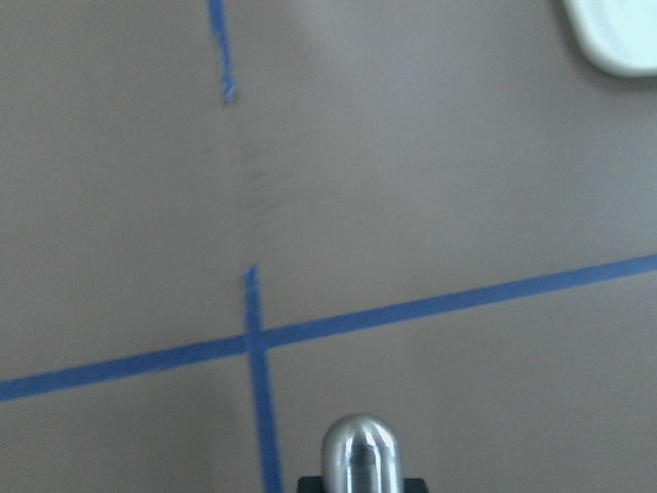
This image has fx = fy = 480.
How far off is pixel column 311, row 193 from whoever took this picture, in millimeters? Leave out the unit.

289

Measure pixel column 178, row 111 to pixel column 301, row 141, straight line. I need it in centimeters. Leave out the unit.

7.8

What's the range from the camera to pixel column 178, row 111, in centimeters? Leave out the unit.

29.7

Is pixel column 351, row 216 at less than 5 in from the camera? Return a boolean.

False

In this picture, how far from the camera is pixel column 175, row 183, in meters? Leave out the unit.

0.281

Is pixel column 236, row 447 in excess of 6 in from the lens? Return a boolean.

True

